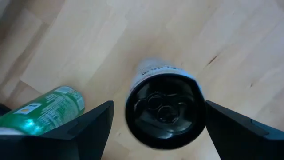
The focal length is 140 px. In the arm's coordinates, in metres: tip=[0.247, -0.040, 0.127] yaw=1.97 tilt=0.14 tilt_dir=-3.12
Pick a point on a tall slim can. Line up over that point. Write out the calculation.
Tall slim can: pixel (165, 106)
Spot straight below the gripper: (156, 106)
Gap right in the image: about 0.005 m
Gap up in the image: about 0.003 m
Image right, in the arm's axes = (cos(yaw), sin(yaw)) = (cos(1.97), sin(1.97)) = (-0.389, 0.921)
Image up, in the arm's axes = (-sin(yaw), cos(yaw)) = (-0.921, -0.389)
Move = gap right * image right + gap up * image up = 0.005 * (-0.389, 0.921) + 0.003 * (-0.921, -0.389) = (-0.005, 0.003) m
New position = tip + move = (0.247, -0.040) + (-0.005, 0.003) = (0.242, -0.037) m
Length of the move = sqrt((-0.005)^2 + 0.003^2) = 0.006 m
Lined up before the move (within 0.02 m)? 0.006 < 0.02, so yes
